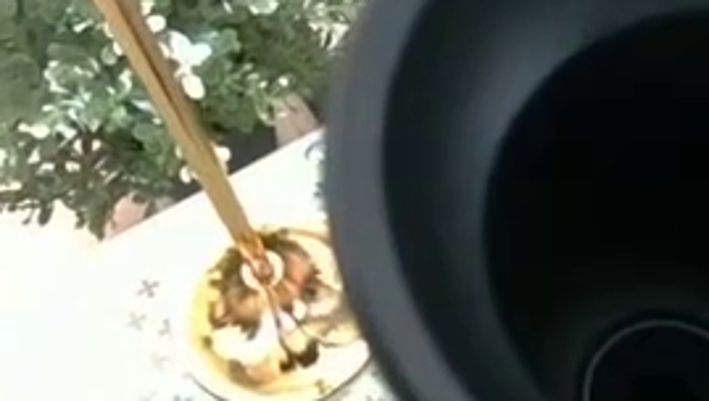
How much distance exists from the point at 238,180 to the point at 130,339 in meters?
0.06

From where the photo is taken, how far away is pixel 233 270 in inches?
10.61

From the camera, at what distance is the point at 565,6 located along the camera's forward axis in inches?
2.78

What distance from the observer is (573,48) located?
0.246ft

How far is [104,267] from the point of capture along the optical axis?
288 mm

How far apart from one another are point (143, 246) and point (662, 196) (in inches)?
8.66

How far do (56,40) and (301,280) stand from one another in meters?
0.11

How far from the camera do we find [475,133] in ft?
0.23

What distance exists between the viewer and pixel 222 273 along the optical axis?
0.27 m

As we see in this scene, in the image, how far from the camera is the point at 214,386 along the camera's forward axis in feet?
0.86

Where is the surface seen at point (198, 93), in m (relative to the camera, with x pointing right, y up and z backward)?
(-0.046, 0.032, -0.278)

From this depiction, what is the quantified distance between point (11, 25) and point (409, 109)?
0.854ft

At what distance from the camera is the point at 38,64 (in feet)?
0.98

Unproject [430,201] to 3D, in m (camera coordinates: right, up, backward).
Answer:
(0.006, 0.000, -0.062)

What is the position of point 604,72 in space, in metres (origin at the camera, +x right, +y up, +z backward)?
(0.024, 0.012, -0.079)

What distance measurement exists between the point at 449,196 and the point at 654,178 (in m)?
0.04

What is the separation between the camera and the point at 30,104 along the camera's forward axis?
30.0cm
